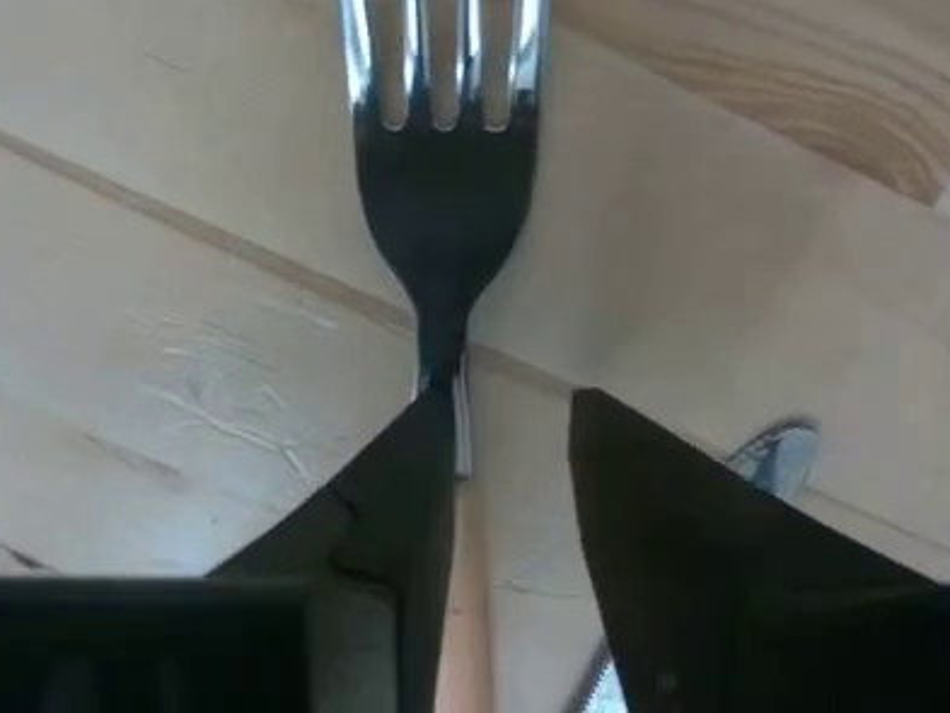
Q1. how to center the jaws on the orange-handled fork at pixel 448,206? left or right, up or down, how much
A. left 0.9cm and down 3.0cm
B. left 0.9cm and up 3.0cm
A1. B. left 0.9cm and up 3.0cm

